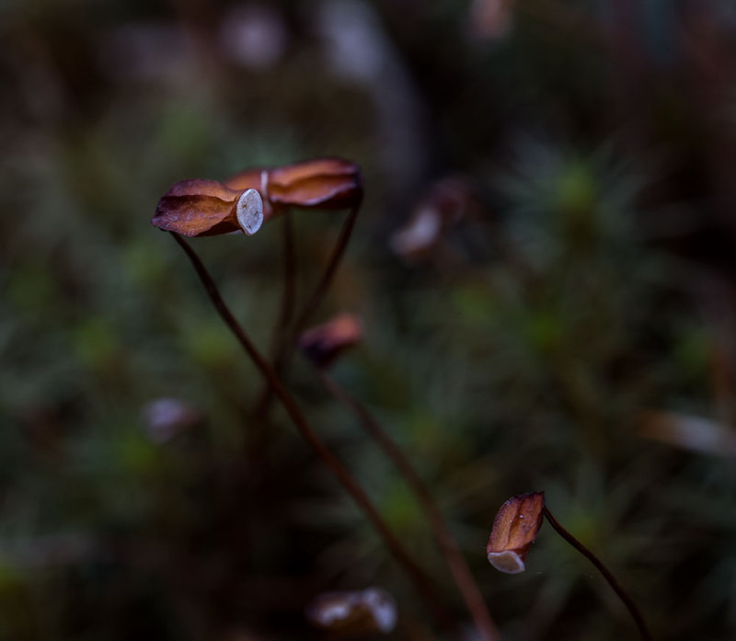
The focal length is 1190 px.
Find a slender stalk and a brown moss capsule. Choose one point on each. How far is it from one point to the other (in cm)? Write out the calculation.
Slender stalk: pixel (315, 441), depth ≈ 5.3 cm
Brown moss capsule: pixel (305, 184), depth ≈ 5.1 cm
Gap in the image plane ≈ 1.1 cm
Depth gap = 5.3 - 5.1 = 0.2 cm
Straight-line distance = sqrt(gap in the image plane^2 + depth gap^2) = sqrt(1.1^2 + 0.2^2) = 1.1 cm
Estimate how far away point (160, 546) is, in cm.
6.8
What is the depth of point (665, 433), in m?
0.066
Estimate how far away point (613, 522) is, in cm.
6.3
